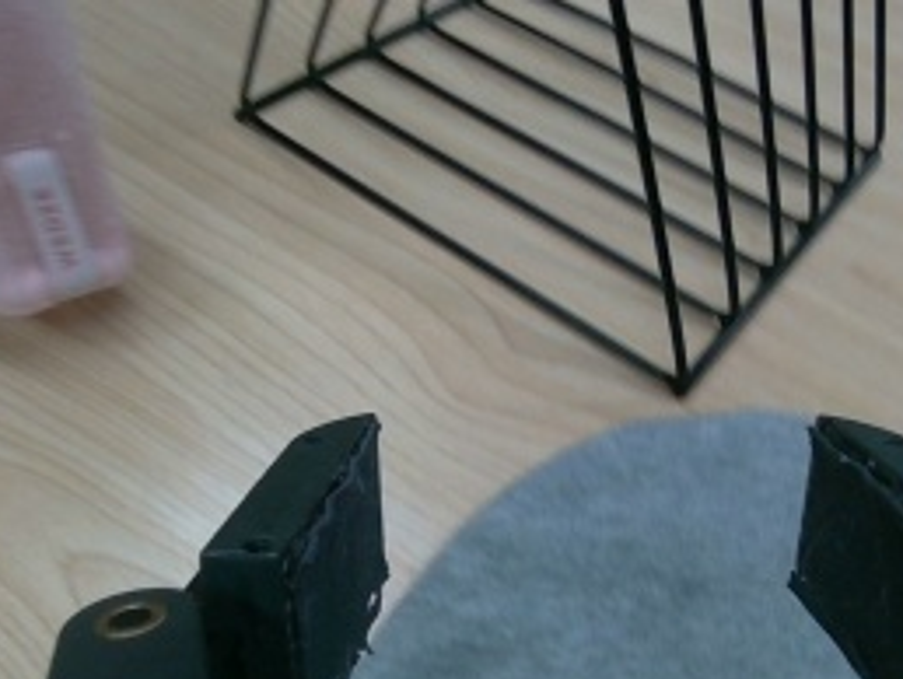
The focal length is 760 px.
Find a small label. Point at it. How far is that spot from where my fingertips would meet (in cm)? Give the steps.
Where the fingertips would meet: at (587, 464), depth: about 11.2 cm
Small label: at (36, 169), depth: about 19.0 cm
Forward = object depth - fingertip depth = 19.0 - 11.2 = 7.8 cm
Right of the fingertips: about -13.2 cm
Down from the fingertips: about -7.0 cm
Straight-line distance = sqrt(forward^2 + right^2 + down^2) = sqrt(7.8^2 + (-13.2)^2 + (-7.0)^2) = 16.9 cm
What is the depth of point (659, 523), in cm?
19.1
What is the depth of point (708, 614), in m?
0.182
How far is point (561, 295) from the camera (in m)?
0.242
